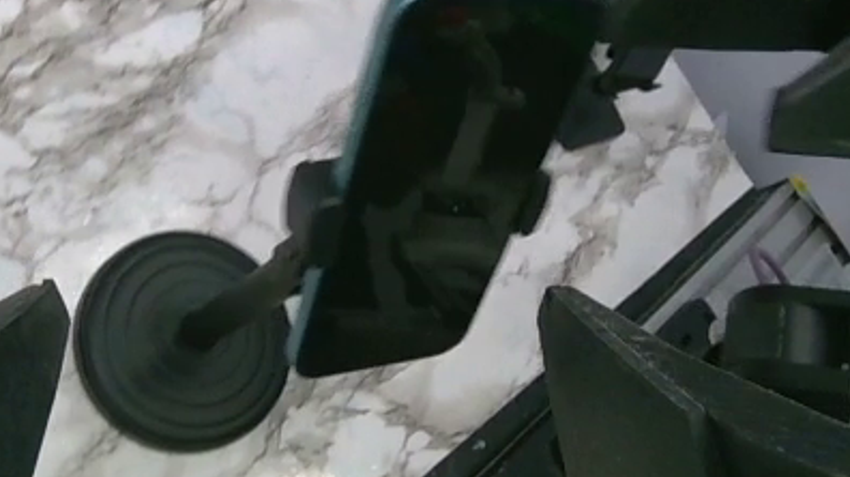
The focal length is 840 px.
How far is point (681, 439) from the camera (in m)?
0.09
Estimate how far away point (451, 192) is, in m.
0.25
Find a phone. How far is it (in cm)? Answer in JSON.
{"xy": [475, 63], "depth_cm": 22.3}
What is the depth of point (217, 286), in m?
0.43
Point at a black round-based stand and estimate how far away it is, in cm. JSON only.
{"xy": [181, 329], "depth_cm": 41.4}
